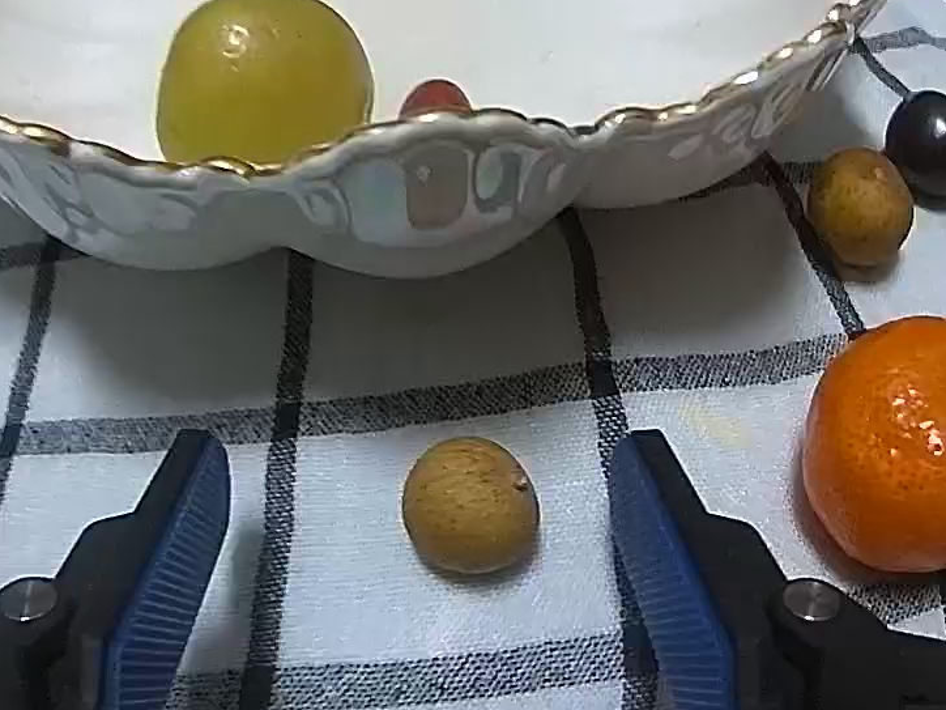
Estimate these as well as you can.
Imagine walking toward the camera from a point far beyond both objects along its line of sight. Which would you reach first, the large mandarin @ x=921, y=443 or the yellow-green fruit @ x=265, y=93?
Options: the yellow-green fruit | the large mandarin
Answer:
the yellow-green fruit
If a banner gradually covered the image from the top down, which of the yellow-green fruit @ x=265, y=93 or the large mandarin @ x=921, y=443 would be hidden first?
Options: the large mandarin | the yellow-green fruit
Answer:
the yellow-green fruit
